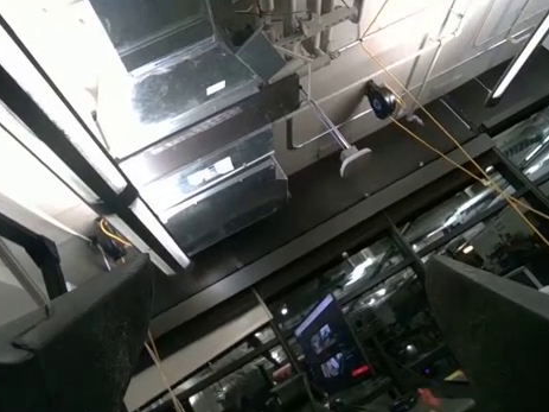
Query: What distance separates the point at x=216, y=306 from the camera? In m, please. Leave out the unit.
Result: 3.54
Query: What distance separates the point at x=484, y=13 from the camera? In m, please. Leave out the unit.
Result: 3.53
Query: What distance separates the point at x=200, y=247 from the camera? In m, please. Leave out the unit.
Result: 3.82
